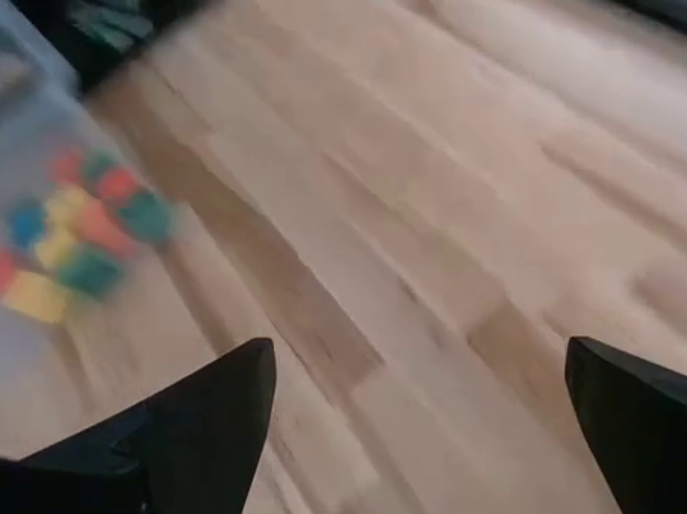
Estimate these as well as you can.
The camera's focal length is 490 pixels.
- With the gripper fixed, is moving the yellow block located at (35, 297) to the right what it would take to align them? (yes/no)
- yes
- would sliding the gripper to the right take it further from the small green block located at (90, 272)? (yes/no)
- yes
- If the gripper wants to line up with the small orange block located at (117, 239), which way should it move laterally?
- left
